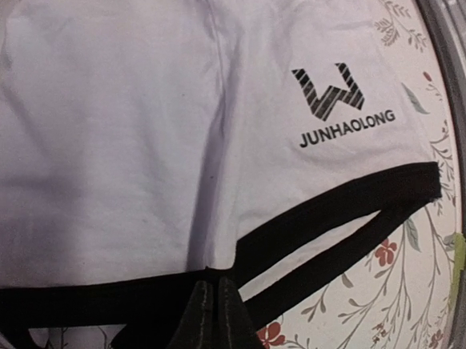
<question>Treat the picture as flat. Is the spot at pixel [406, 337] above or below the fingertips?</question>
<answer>Below.</answer>
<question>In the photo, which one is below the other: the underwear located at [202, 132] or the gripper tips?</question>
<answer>The gripper tips.</answer>
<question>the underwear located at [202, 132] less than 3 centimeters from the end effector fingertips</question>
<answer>No.</answer>
